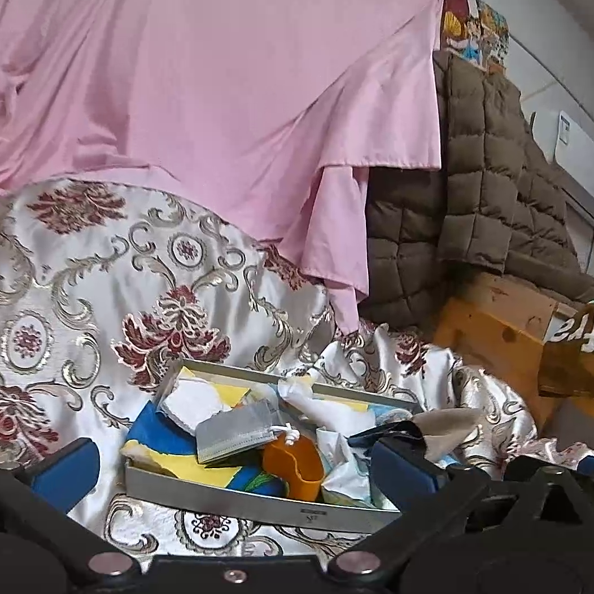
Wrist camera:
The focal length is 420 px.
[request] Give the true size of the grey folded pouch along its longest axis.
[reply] 9.3 cm
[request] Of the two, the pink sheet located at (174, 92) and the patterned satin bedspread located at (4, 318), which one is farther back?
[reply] The pink sheet
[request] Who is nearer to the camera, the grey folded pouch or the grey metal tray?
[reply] The grey metal tray
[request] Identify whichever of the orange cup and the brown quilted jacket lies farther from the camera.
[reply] The brown quilted jacket
